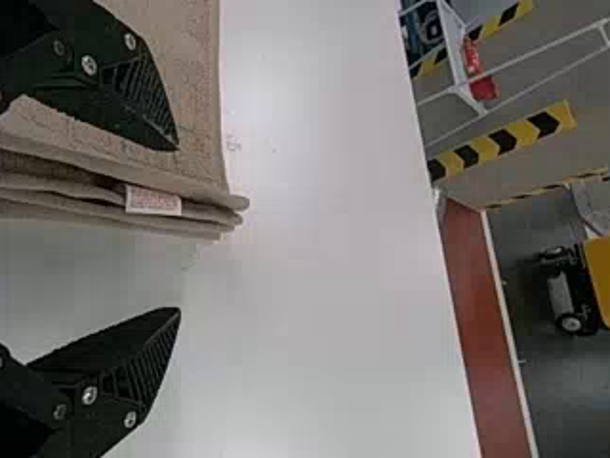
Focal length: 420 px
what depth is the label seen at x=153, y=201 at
That's 21.6cm.

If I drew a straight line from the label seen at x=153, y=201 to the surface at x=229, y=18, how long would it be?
It's about 20.5cm.

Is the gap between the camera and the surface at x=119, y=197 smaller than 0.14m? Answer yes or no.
no

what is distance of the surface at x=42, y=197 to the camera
It's about 19.9cm away.

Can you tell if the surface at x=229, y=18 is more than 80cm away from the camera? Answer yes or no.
no

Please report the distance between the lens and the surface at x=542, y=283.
Close to 349.6cm.

